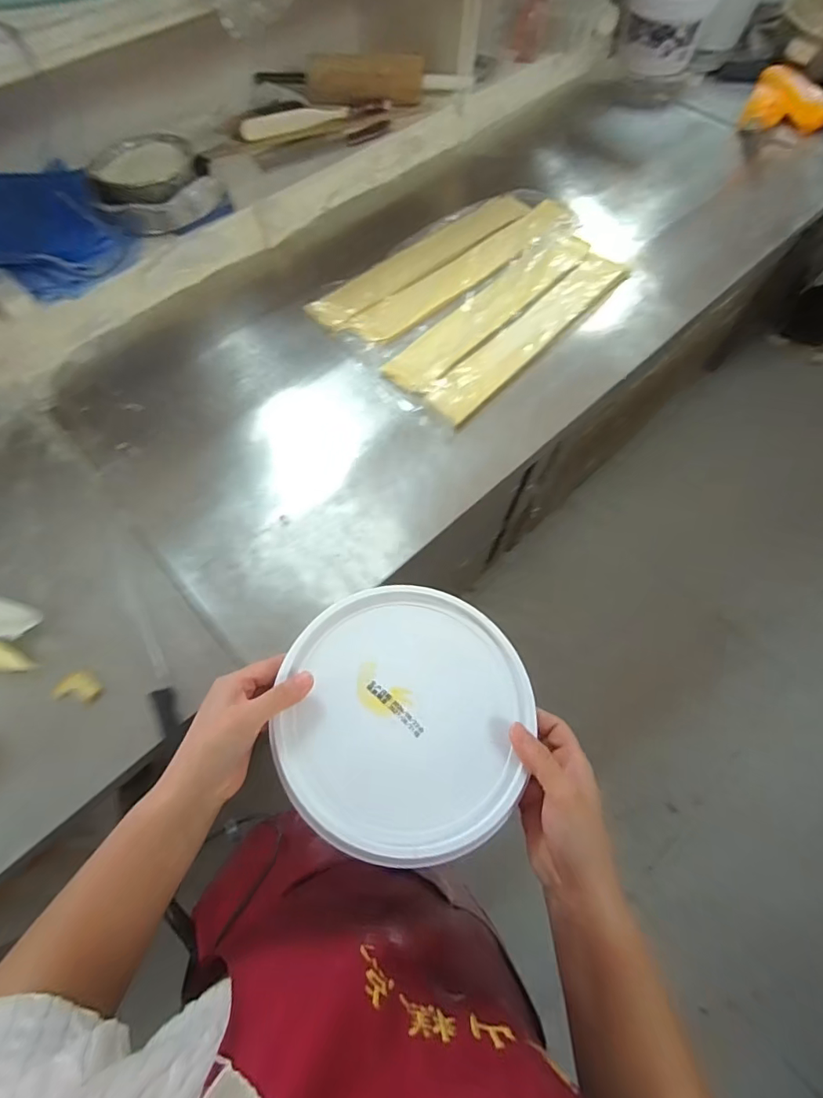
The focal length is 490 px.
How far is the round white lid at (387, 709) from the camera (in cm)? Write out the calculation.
Edges: (404, 584), (404, 869)
True span ≈ 22.0 cm
Apparent span = 869 - 584 = 285 px
Distance from the camera = focal length * true span / apparent span = 490 * 22.0 / 285 = 37.8 cm
